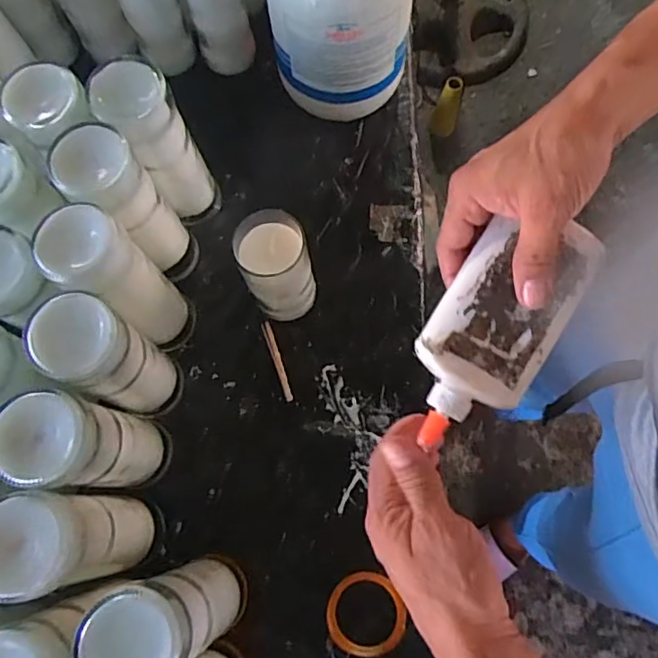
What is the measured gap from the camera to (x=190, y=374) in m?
0.593

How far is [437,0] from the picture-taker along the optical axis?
1441mm

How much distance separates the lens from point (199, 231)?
63.7 cm

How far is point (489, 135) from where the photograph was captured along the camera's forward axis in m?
1.426

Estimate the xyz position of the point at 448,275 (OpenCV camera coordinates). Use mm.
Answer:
(82, -37, 376)

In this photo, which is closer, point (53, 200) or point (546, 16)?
point (53, 200)

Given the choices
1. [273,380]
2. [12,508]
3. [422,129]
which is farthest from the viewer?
[422,129]

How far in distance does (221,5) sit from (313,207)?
0.788 feet

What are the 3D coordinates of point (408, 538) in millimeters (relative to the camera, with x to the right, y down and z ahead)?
(45, 119, 312)

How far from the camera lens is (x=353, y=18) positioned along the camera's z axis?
1.696 ft

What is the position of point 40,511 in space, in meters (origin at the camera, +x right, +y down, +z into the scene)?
(-0.194, 0.123, 0.370)

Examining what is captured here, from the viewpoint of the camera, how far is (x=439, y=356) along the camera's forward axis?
0.353 meters

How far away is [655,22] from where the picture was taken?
0.314 metres

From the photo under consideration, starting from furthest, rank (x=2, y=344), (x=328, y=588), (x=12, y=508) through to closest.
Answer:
(x=328, y=588) > (x=2, y=344) > (x=12, y=508)

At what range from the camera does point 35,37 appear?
664 mm

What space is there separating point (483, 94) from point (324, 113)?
96.0 cm

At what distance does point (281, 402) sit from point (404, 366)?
0.136m

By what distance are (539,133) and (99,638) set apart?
0.409 meters

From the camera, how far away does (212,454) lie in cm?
56.5

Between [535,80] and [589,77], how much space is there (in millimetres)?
1317

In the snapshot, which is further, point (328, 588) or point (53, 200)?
point (328, 588)

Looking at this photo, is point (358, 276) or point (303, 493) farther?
point (358, 276)

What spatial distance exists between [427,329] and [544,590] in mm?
1008
